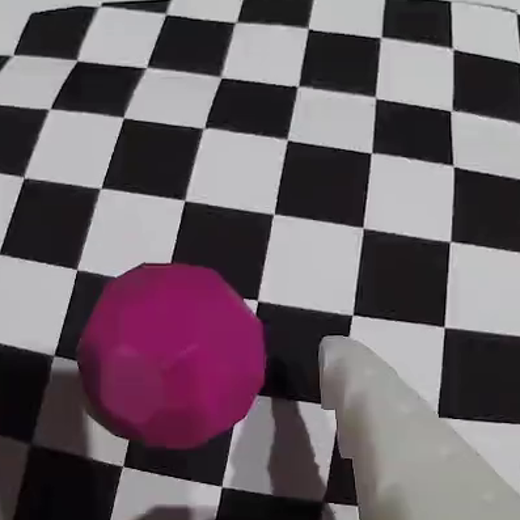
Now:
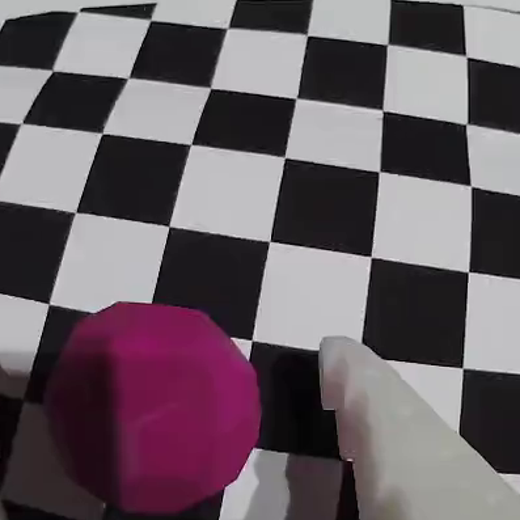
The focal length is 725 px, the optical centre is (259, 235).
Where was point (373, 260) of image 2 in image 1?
[365, 230]
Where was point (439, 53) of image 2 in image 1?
[428, 45]
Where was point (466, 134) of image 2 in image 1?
[451, 119]
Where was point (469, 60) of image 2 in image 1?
[455, 53]
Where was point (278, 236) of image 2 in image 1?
[281, 209]
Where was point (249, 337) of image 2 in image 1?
[255, 297]
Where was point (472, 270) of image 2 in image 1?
[453, 240]
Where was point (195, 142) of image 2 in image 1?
[208, 126]
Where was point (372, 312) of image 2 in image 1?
[364, 276]
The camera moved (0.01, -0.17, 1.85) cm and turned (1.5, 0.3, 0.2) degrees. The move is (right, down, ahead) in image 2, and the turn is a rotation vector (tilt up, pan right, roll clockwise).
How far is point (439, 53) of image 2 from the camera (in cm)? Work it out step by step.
Same point in image 1: (428, 45)
Lens distortion: too large to triangulate
Depth ≈ 16.8 cm
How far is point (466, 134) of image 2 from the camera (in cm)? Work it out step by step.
Same point in image 1: (451, 119)
Lens distortion: too large to triangulate
Depth ≈ 15.5 cm
